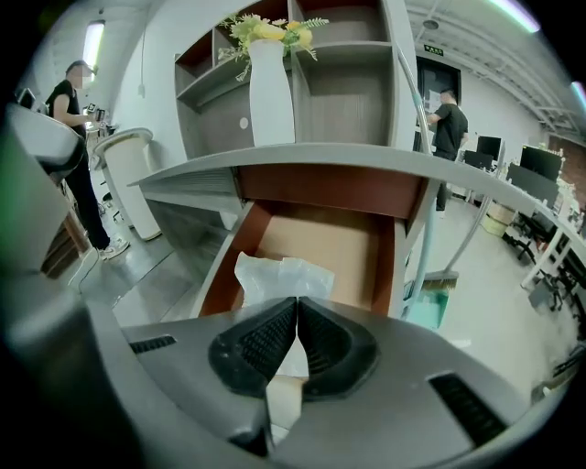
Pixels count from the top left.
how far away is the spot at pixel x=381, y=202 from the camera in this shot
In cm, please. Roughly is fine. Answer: 12 centimetres.
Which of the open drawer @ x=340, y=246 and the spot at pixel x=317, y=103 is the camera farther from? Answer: The spot at pixel x=317, y=103.
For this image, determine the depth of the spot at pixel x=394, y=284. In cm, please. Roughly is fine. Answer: 11 centimetres.
